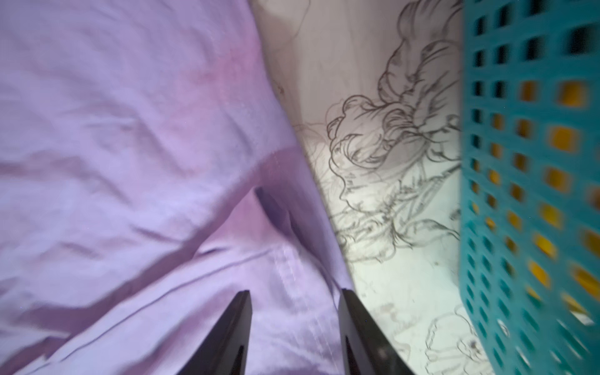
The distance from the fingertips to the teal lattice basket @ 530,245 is 0.09 m.
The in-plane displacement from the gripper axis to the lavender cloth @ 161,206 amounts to 0.08 m left and 0.02 m up.
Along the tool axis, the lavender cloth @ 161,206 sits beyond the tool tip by 0.04 m.
